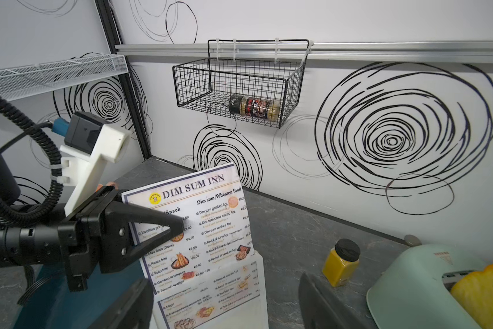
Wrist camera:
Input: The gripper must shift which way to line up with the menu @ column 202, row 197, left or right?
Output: left
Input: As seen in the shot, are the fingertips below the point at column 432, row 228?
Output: yes
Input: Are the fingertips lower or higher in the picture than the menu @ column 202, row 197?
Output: lower
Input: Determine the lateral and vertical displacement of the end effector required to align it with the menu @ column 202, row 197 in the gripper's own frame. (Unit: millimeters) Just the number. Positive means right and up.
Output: (-30, -46)
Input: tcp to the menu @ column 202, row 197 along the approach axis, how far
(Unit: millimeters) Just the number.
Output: 144
